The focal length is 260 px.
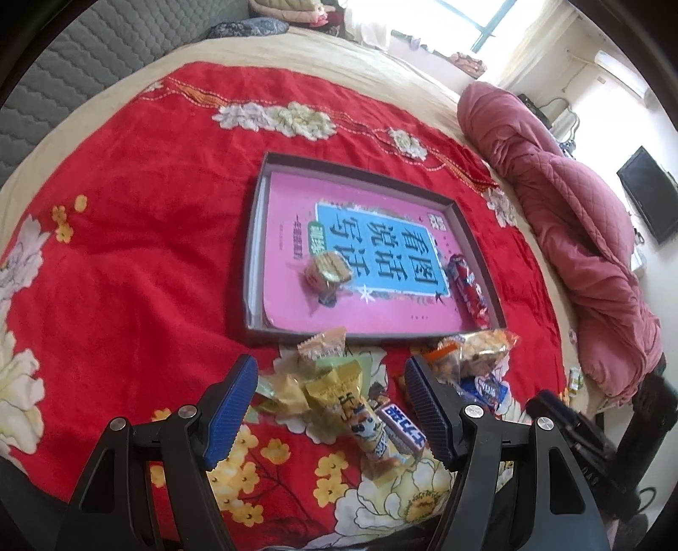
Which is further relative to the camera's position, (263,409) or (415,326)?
(415,326)

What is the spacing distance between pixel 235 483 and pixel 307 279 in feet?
0.619

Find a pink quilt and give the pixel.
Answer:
(564, 212)

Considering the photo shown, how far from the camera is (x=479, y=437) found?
0.061 metres

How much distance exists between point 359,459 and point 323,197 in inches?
11.39

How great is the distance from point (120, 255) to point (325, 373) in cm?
22.4

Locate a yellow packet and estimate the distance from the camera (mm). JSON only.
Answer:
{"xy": [339, 388], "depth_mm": 172}

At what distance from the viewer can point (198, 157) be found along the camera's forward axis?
26.4 centimetres

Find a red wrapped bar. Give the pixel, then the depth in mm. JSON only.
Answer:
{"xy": [468, 290], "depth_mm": 298}

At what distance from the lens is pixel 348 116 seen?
436 millimetres

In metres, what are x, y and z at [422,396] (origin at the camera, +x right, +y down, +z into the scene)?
(0.034, 0.041, 0.092)

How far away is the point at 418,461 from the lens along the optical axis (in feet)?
0.644

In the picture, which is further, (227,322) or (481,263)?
(481,263)

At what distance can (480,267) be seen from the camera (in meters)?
0.332

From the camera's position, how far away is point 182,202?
0.231 meters

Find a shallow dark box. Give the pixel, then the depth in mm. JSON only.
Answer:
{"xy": [470, 237], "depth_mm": 351}

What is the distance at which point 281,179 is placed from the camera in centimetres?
30.3

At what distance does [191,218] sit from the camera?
0.231 metres

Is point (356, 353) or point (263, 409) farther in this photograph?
point (356, 353)

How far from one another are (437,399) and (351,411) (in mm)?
96

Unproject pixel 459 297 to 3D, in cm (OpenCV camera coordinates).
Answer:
(16.4, 0.9, 31.4)

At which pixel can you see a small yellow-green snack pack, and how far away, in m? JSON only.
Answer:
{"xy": [329, 269], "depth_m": 0.233}
